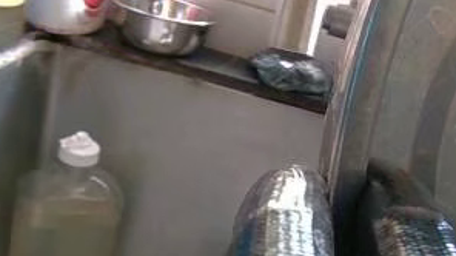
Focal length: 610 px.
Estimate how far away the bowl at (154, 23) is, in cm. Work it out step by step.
Actual size ≈ 7.6 cm
Endpoints: (116, 15), (204, 35)
Size in the image = √((204 − 116)² + (35 − 15)²) = 90 px
Distance from the camera = focal length × actual size ÷ size in the image = 610 × 7.6 ÷ 90 = 51.5 cm
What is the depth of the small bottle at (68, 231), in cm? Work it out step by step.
Actual size ≈ 7.7 cm
Endpoints: (14, 224), (114, 238)
Size in the image = √((114 − 14)² + (238 − 224)²) = 101 px
Distance from the camera = focal length × actual size ÷ size in the image = 610 × 7.7 ÷ 101 = 46.5 cm
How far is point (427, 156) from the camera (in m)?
0.131
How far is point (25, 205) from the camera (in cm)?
47.0
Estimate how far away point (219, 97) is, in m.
0.503
